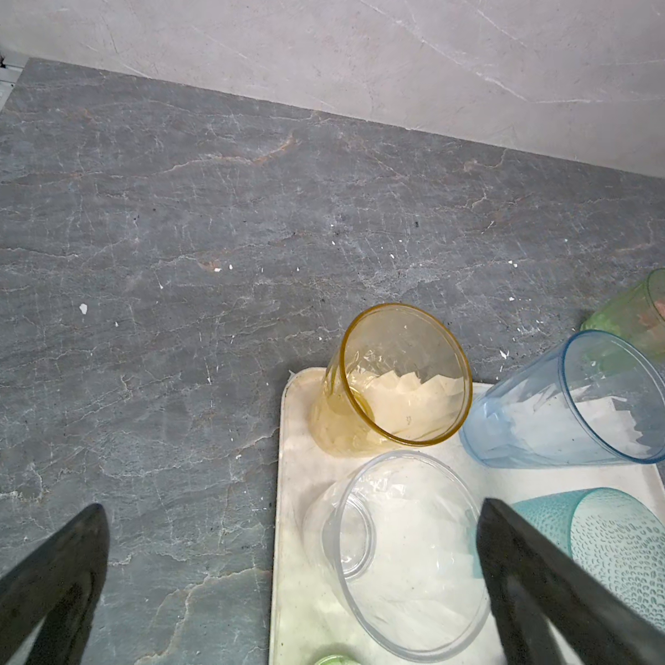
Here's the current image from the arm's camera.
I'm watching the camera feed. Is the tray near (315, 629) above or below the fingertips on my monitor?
The tray near (315, 629) appears below the fingertips in the shot.
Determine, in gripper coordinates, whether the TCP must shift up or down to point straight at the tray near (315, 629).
The gripper should go down.
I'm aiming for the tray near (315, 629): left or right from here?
Easy: right.
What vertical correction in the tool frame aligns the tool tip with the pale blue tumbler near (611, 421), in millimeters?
Go 101 mm down.
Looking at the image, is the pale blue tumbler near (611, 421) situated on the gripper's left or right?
right
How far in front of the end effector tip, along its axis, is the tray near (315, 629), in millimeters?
86 mm.
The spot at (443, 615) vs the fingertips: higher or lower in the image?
In the image, the spot at (443, 615) appears lower than the fingertips.
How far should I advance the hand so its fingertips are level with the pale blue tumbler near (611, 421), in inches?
Around 6.0 in forward.
